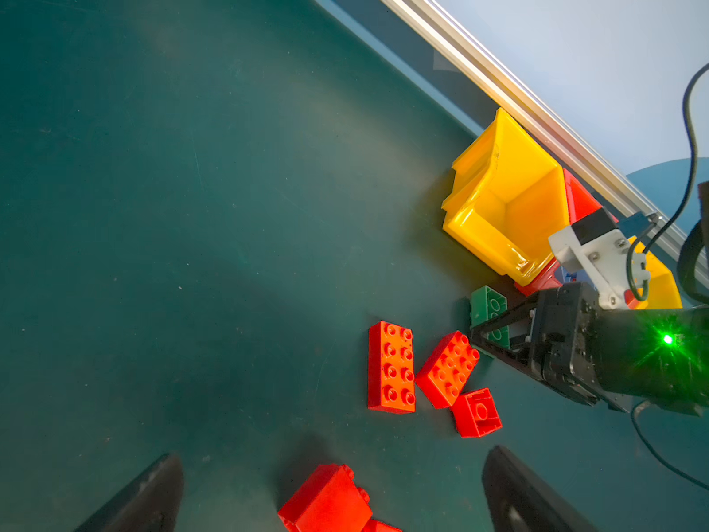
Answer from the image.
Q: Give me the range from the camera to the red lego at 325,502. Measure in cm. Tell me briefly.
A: Roughly 15.6 cm from the viewpoint.
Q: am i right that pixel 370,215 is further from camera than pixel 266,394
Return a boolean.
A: true
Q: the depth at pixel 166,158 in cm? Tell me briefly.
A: 22.6 cm or so.
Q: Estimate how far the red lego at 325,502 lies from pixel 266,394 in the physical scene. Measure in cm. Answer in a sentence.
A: They're about 6.9 cm apart.
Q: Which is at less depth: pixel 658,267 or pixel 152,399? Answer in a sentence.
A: Pixel 152,399 is nearer.
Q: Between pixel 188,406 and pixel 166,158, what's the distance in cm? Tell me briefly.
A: Around 17.4 cm, point to point.
